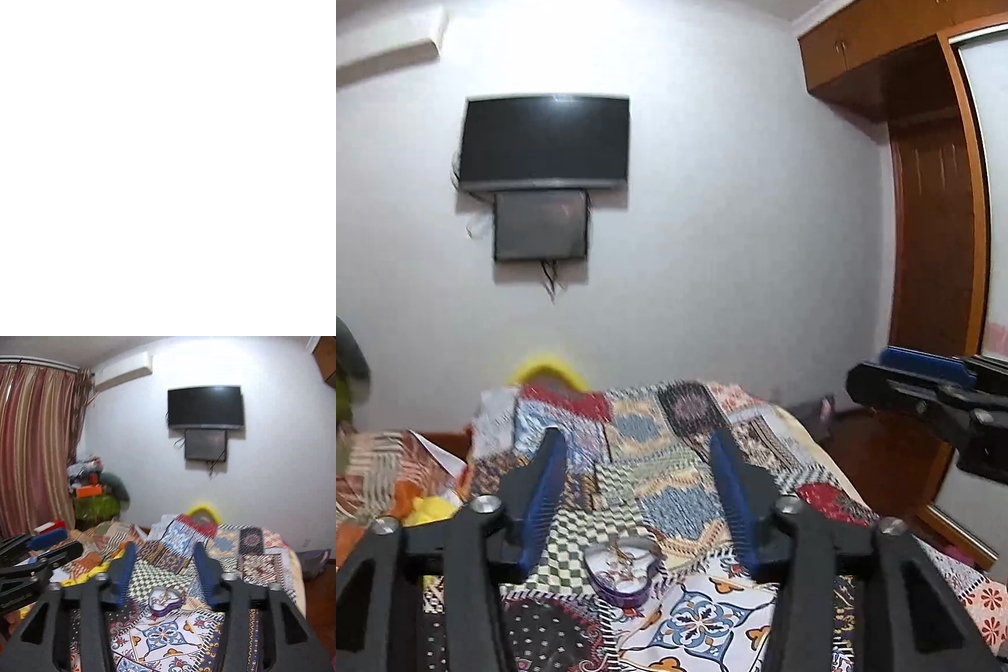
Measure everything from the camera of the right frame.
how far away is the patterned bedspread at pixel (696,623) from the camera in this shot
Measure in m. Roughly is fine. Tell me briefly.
The patterned bedspread at pixel (696,623) sits about 0.3 m away.
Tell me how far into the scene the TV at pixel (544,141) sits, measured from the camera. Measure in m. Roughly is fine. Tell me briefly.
It's 1.3 m away.
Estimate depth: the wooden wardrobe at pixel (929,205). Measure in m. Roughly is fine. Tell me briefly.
Close to 1.6 m.
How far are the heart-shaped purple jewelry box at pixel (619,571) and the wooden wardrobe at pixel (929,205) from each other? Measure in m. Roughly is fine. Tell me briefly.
I'd say 2.3 m.
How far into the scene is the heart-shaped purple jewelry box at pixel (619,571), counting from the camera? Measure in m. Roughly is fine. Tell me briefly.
It's about 0.4 m away.
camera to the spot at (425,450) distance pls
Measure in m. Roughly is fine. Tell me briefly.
The camera is 0.8 m from the spot at (425,450).
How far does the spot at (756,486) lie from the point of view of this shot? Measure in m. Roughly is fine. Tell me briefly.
Roughly 0.1 m from the viewpoint.
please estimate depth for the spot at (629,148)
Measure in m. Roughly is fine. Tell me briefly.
I'd say 1.4 m.
